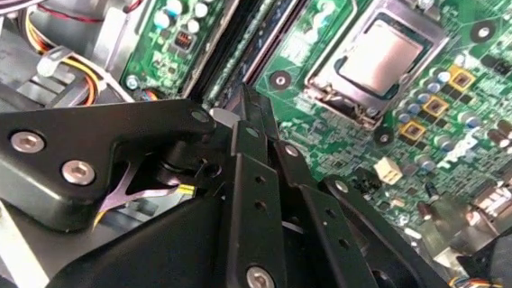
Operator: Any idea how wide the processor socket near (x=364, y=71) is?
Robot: 66 mm
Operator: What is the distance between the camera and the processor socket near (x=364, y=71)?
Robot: 192 mm
